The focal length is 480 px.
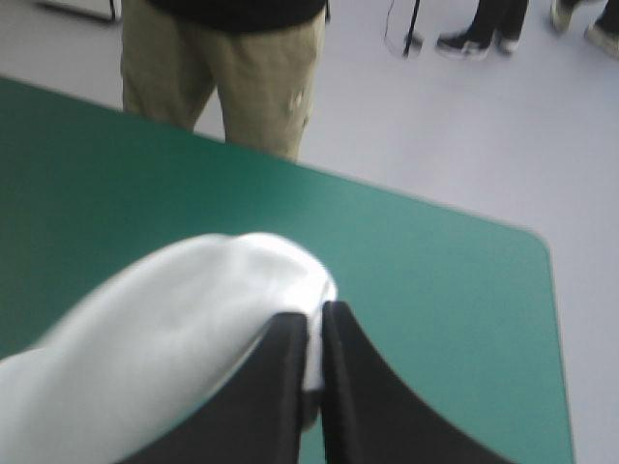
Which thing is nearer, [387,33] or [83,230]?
[83,230]

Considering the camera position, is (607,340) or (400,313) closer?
(400,313)

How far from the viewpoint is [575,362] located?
1.43m

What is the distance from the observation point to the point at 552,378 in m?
0.54

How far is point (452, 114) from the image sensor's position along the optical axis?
2073 mm

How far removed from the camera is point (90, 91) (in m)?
1.92

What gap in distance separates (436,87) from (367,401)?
7.421ft

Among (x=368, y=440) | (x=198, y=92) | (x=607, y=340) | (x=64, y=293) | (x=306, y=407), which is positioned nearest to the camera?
(x=368, y=440)

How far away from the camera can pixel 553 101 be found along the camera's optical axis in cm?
227.1

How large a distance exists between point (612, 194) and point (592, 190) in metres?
0.09

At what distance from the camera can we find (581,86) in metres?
2.40

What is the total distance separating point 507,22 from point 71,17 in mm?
2065

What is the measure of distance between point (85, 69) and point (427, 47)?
61.90 inches

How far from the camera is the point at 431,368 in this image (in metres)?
0.53

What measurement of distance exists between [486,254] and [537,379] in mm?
166

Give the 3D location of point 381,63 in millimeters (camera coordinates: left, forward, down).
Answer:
(-339, 2232, -682)

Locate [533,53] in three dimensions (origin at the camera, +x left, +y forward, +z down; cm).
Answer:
(-117.3, 251.8, -81.5)

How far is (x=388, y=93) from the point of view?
6.861 ft

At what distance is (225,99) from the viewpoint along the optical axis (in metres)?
0.91

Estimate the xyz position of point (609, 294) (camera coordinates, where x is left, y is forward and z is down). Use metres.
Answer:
(-1.002, 1.606, 0.283)

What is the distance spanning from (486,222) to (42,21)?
7.265ft

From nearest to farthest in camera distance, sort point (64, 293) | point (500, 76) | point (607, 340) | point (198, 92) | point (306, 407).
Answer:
point (306, 407) → point (64, 293) → point (198, 92) → point (607, 340) → point (500, 76)

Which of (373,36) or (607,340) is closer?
(607,340)
